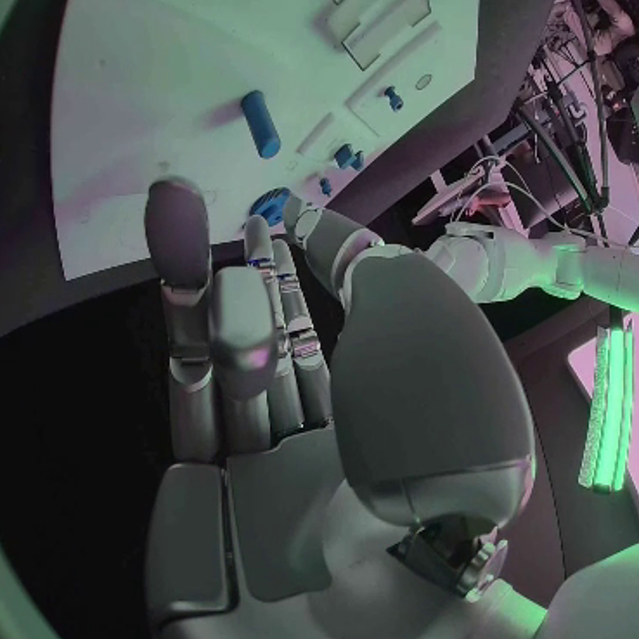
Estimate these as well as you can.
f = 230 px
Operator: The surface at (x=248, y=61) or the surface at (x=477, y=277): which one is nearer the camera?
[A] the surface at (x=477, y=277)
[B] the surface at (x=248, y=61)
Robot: B
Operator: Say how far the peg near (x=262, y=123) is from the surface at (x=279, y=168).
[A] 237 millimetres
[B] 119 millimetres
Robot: B
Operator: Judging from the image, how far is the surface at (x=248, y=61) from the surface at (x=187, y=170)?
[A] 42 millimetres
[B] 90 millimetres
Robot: B
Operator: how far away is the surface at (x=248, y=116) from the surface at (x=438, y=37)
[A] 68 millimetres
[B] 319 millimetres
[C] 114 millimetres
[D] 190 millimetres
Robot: D
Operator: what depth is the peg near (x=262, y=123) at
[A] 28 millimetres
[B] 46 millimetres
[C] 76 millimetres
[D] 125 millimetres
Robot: D
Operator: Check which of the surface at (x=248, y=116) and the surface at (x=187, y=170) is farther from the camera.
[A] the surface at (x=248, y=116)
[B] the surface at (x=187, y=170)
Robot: B
